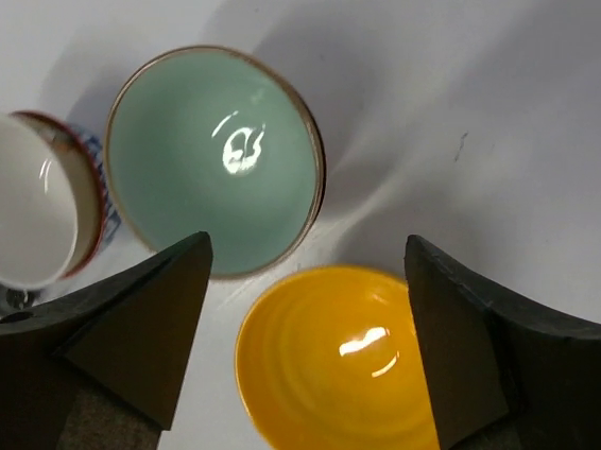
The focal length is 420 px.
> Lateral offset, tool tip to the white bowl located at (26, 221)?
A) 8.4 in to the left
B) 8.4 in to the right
A) 8.4 in to the left
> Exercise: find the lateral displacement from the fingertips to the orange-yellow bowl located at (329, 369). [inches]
0.4 in to the right.
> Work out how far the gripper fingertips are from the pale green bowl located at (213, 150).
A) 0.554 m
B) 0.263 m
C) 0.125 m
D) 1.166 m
C) 0.125 m
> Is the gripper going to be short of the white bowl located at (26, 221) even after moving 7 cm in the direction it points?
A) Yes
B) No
A) Yes
